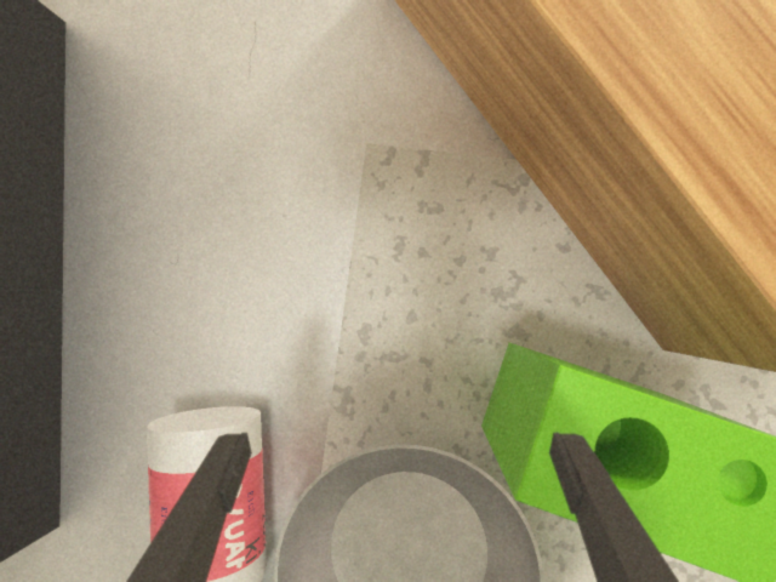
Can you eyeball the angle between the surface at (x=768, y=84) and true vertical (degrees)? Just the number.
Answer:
90
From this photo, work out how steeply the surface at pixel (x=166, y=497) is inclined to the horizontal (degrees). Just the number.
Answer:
16
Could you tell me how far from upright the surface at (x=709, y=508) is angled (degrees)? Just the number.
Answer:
90
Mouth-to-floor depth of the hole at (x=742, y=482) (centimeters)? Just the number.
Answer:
0.4
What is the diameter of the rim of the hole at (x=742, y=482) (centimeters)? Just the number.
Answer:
1.2
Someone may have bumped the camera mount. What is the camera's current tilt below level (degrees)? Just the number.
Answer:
85
